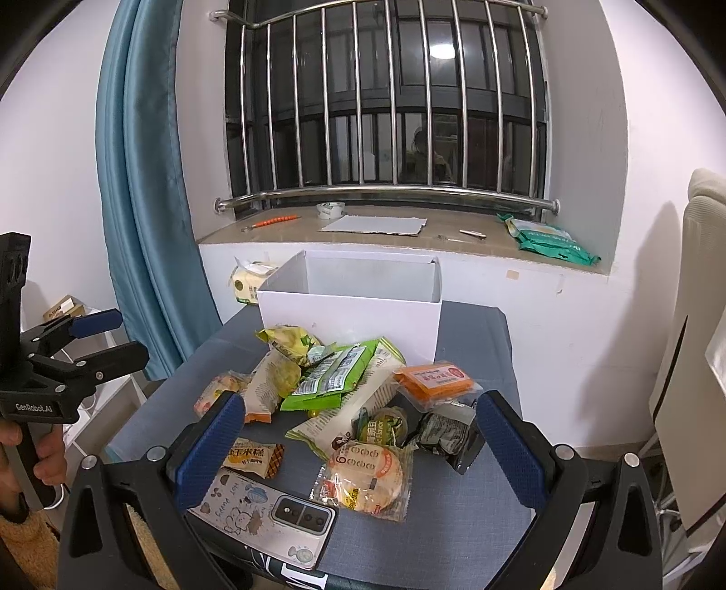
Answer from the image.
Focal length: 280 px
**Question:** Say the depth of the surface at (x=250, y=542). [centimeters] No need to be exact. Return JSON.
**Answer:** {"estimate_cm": 19}

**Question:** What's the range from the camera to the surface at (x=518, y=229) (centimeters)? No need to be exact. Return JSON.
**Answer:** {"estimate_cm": 66}

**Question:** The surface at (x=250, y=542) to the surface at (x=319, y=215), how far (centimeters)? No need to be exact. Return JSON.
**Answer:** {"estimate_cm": 90}

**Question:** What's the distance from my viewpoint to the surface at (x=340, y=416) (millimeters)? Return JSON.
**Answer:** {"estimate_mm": 293}

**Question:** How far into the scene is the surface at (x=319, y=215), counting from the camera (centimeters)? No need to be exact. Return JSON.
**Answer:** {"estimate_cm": 89}

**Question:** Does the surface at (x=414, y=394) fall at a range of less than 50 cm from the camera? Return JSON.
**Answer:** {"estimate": true}

